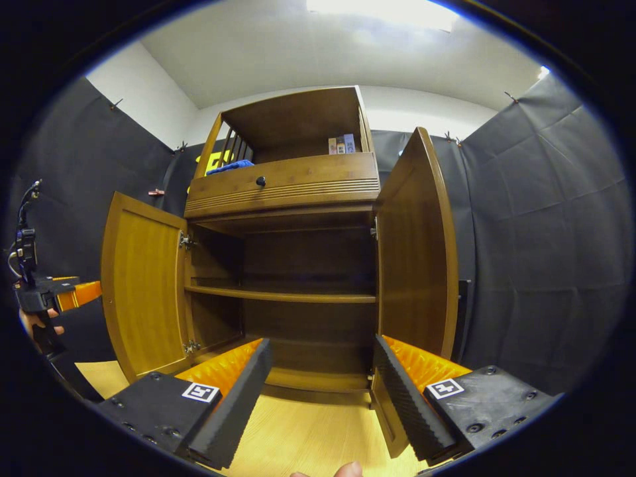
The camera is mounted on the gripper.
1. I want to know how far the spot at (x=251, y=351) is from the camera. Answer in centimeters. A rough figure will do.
12 centimeters
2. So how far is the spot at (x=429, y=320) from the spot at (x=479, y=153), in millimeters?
1219 millimeters
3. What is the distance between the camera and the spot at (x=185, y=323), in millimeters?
486 millimeters
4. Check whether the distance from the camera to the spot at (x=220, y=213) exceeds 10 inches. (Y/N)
Y
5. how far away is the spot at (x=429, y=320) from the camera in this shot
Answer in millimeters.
164 millimeters
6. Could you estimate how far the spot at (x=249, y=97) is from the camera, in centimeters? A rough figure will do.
167 centimeters
